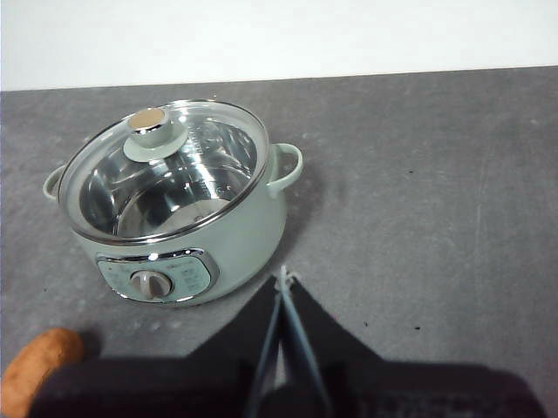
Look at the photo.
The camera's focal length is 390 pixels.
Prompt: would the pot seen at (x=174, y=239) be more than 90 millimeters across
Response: Yes.

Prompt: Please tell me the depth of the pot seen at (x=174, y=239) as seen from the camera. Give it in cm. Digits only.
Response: 36.5

